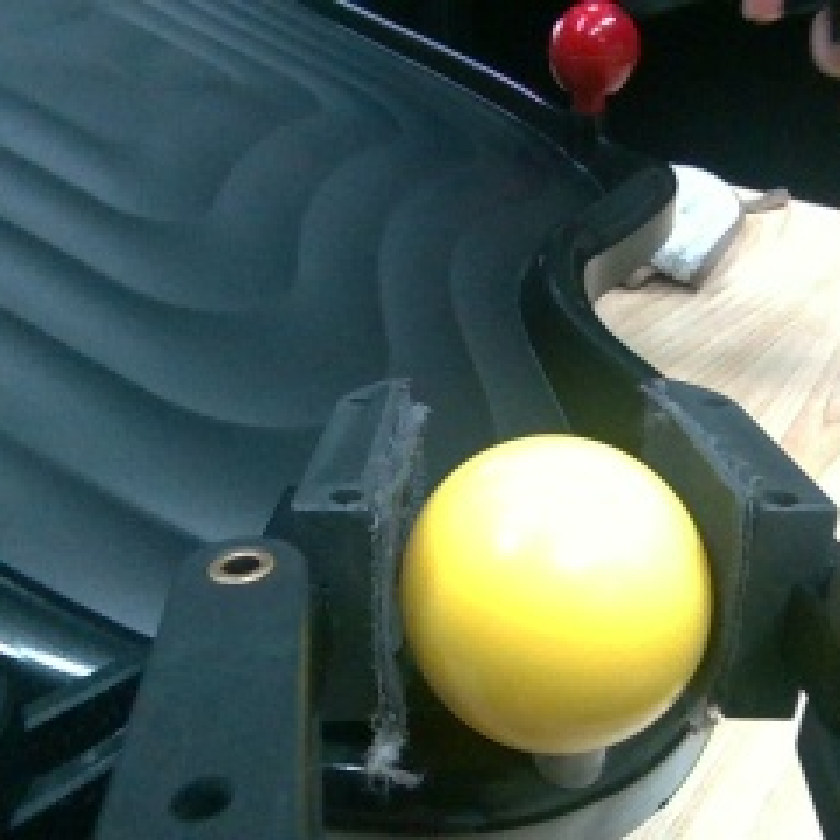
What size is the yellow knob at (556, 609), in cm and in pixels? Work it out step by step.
Real size ~ 3.4 cm
Opposite edges: (556, 435), (556, 754)
Size in the image = 754 - 435 = 319 px
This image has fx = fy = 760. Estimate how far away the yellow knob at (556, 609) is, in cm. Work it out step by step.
Depth = focal length * real size / size in the image = 760 * 3.4 / 319 = 8.1 cm
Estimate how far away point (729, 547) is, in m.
0.080
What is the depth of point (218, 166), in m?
0.218
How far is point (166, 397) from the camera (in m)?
0.157
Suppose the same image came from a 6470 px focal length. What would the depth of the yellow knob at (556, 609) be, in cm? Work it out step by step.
Depth = focal length * real size / size in the image = 6470 * 3.4 / 319 = 69.0 cm
